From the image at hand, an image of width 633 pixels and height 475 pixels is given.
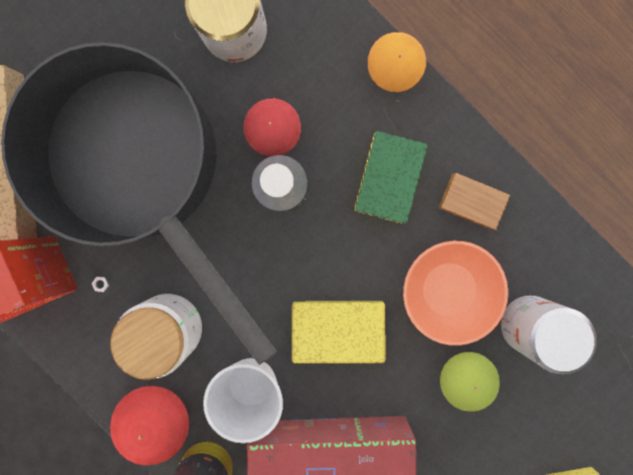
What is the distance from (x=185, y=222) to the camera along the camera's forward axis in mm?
840

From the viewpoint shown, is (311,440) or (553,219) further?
(553,219)

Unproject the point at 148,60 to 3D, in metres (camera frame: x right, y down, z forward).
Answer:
(-0.170, -0.179, 0.743)

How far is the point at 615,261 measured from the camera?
2.762 feet

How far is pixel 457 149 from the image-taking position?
83.8 centimetres

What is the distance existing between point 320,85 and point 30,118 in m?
0.317

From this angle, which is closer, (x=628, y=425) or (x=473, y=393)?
(x=473, y=393)

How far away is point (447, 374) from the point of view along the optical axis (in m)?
0.802

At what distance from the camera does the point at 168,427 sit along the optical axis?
2.548 feet

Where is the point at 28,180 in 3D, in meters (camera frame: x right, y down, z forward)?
(-0.301, -0.059, 0.765)

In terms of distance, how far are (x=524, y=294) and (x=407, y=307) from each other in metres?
0.145

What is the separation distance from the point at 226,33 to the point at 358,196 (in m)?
0.225

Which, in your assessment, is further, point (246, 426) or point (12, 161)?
point (246, 426)

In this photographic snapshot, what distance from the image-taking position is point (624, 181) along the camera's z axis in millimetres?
1767

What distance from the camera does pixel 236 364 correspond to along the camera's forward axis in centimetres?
75.5

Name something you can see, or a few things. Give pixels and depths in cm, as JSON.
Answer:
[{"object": "cup", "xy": [243, 402], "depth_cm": 84.2}]

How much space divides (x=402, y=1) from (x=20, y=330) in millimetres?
1256

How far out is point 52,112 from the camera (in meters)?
0.817
